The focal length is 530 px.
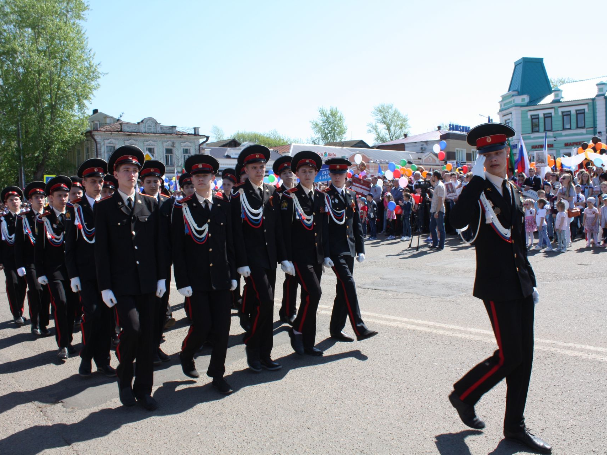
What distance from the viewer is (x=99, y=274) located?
14.4 ft

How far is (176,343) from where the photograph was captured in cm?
644

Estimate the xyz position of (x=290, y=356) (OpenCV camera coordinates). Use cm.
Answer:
(-14, 139, 570)

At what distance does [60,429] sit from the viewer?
4.08 metres

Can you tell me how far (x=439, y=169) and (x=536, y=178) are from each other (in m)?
27.4

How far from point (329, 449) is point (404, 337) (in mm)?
2662

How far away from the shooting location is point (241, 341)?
6.35 metres

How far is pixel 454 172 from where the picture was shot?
17.0 m

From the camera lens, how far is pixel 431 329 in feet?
20.5

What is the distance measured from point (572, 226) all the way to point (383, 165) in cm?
1200

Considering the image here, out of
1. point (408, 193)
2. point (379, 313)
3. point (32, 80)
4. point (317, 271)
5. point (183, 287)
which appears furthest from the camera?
point (32, 80)

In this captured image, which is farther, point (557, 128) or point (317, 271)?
point (557, 128)

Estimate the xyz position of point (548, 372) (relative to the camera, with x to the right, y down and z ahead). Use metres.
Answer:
(2.19, 1.29, 4.70)

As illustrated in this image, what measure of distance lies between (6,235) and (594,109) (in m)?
46.1

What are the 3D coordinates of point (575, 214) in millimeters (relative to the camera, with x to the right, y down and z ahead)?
(6854, -326, 13251)

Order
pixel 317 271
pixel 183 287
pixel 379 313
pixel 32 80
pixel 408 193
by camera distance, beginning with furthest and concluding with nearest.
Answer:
pixel 32 80 > pixel 408 193 > pixel 379 313 > pixel 317 271 > pixel 183 287

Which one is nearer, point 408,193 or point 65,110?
point 408,193

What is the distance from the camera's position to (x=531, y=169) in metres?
15.9

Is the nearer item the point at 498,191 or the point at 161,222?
the point at 498,191

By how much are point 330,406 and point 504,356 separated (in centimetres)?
143

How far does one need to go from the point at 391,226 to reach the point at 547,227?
18.4 ft

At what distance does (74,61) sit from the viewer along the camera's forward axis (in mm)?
43145

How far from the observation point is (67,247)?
535cm
